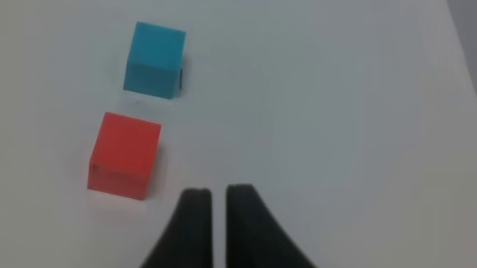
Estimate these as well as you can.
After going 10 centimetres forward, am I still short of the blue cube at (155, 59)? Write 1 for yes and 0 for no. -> 1
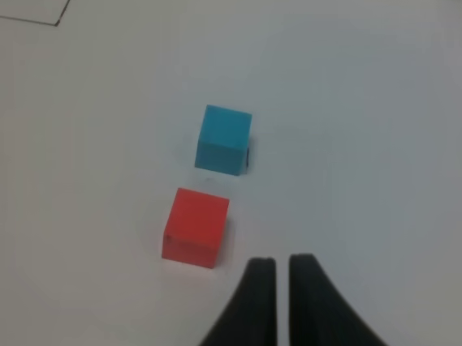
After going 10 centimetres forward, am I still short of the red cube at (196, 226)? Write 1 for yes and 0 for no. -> 1
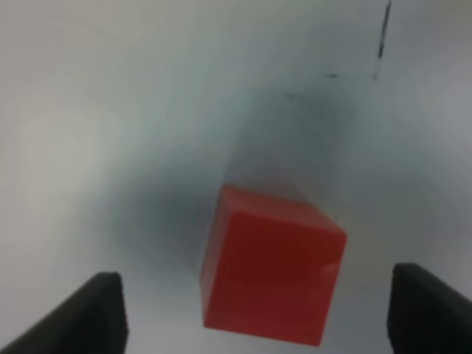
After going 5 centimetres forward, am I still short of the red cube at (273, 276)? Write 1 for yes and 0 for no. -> 0
